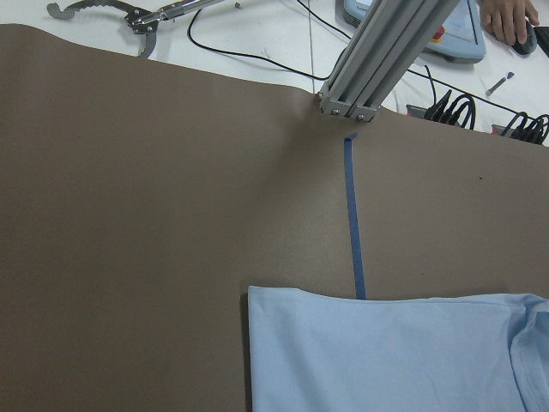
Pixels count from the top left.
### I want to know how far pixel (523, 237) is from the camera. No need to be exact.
19 inches

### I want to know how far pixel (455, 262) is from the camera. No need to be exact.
17 inches

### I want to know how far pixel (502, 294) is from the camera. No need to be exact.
17 inches

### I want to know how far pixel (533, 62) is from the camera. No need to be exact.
34 inches

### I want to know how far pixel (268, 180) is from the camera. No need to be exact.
16 inches

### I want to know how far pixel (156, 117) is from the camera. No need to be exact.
16 inches

